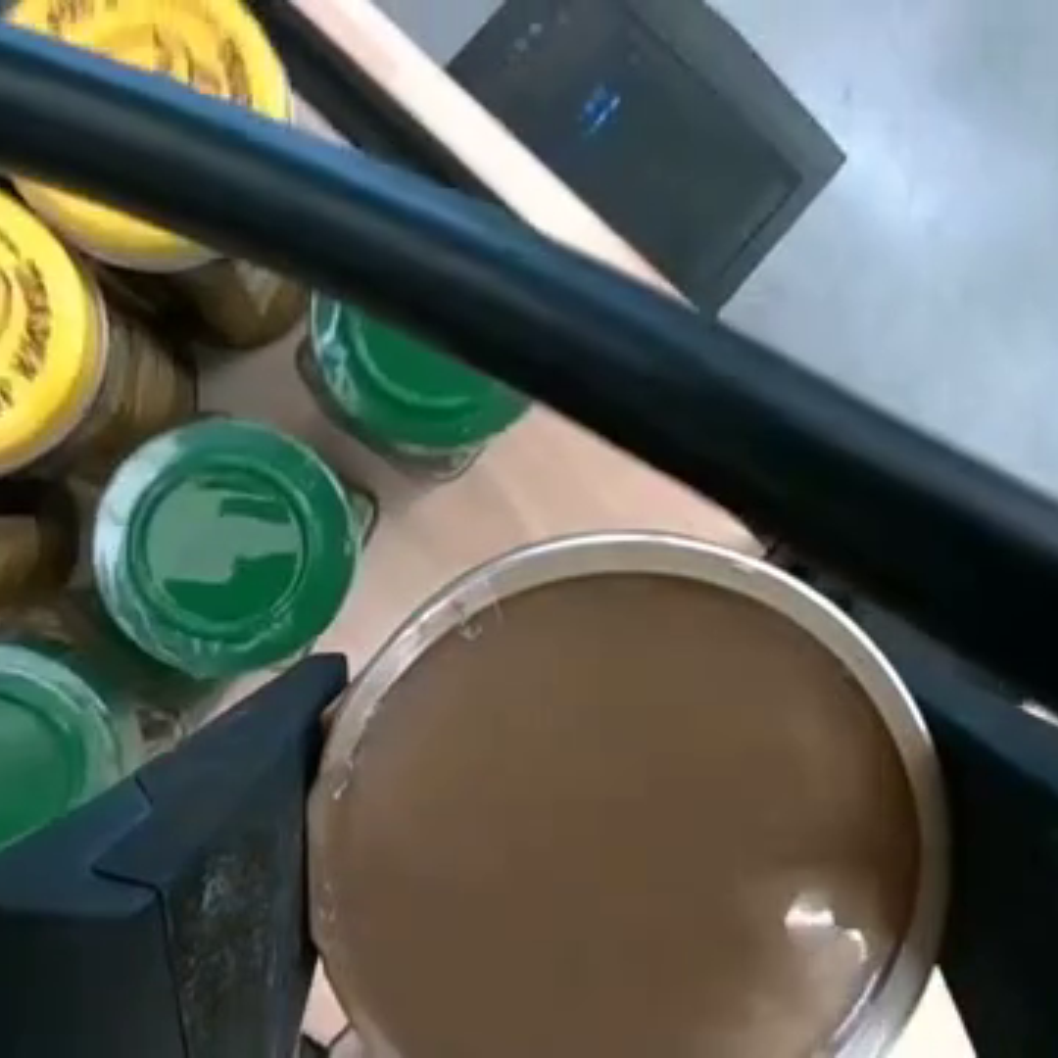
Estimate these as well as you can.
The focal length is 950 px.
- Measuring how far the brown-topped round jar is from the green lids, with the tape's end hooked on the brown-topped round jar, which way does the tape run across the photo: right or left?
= left
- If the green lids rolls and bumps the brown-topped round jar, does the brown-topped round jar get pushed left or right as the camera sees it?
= right
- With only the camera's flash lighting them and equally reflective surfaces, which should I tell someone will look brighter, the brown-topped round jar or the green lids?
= the brown-topped round jar
